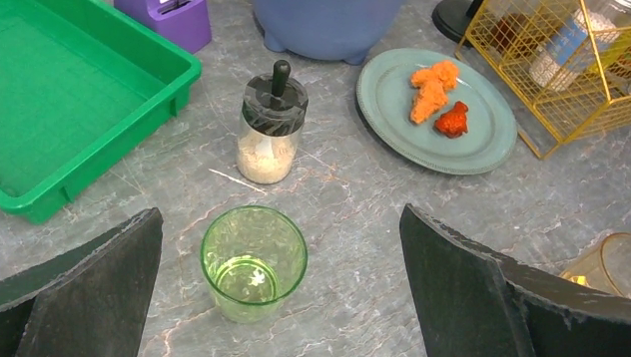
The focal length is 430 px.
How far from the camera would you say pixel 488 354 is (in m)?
0.090

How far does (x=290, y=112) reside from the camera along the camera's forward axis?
0.395 metres

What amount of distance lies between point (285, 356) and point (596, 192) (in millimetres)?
459

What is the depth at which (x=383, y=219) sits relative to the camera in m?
0.484

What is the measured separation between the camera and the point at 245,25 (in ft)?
2.022

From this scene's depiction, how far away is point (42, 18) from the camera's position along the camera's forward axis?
53.3cm

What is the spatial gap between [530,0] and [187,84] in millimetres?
483

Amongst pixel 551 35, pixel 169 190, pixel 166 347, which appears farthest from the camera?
pixel 551 35

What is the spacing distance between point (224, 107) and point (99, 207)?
0.621 ft

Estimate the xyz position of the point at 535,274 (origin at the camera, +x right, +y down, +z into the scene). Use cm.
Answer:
(4.6, 2.0, 9.4)

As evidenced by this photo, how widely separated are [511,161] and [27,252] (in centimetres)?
56.5

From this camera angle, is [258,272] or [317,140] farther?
[317,140]

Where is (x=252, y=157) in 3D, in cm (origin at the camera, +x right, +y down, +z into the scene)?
(-6.6, -2.2, 44.1)

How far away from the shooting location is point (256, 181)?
1.541 feet

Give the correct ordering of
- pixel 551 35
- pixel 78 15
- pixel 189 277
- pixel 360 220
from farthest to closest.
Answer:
1. pixel 551 35
2. pixel 78 15
3. pixel 360 220
4. pixel 189 277

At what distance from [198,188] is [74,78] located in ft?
0.701

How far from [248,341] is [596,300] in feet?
1.137

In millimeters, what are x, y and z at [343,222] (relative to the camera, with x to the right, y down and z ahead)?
(30, 48, 470)

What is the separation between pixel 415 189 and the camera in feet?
1.700

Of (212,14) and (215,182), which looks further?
(212,14)

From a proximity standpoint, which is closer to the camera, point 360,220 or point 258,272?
point 258,272

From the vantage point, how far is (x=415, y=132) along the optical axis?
55.8 centimetres

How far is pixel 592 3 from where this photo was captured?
21.17 inches
